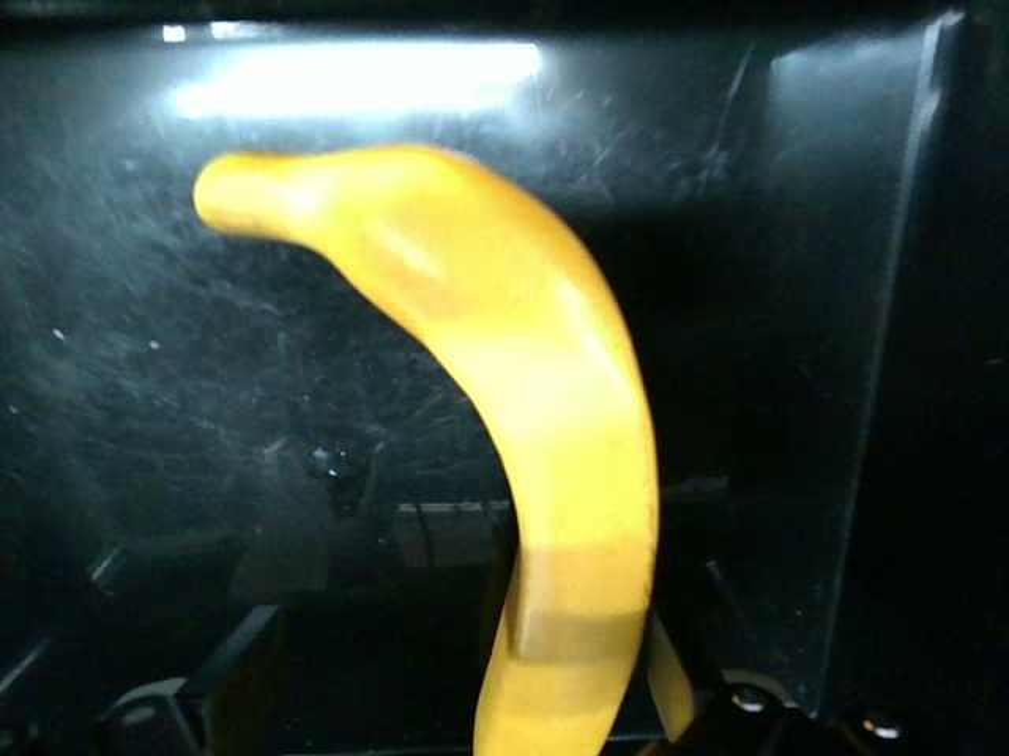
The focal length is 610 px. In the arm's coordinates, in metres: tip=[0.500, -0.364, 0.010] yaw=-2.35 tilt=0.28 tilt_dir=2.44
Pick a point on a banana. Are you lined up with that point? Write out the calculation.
Banana: at (536, 459)
Where the gripper would land: (472, 576)
Error right in the picture ≈ 0.016 m
Error up in the picture ≈ 0.058 m
Picture right, in the arm's axes = (cos(yaw), sin(yaw)) = (cos(-2.35), sin(-2.35)) = (-0.703, -0.711)
Picture up, in the arm's axes = (-sin(yaw), cos(yaw)) = (0.711, -0.703)
Move = error right * picture right + error up * picture up = 0.016 * (-0.703, -0.711) + 0.058 * (0.711, -0.703) = (0.030, -0.052) m
Goal = tip + move = (0.500, -0.364) + (0.030, -0.052) = (0.530, -0.416) m
Distance to move = sqrt(0.030^2 + (-0.052)^2) = 0.060 m
Lined up (within 0.02 m)? 0.060 >= 0.02, so no
